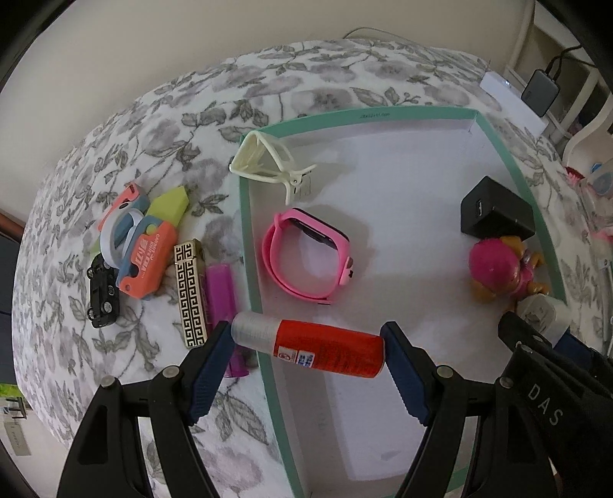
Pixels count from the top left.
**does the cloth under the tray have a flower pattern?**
yes, it does

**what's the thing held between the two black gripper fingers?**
a roll of red tape

**How far does the pink watch @ <307, 256> lie from the point of view of this shot? Use inches. Round it.**
6

**Find the depth of the shallow teal-rimmed box @ <246, 215>. Use inches. Round it.**
6

**How far does the pink watch @ <307, 256> sit from the purple lighter @ <221, 298>? Use inches. Round it.**
3

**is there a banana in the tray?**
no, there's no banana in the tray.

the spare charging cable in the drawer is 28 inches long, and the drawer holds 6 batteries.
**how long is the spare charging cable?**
28 inches

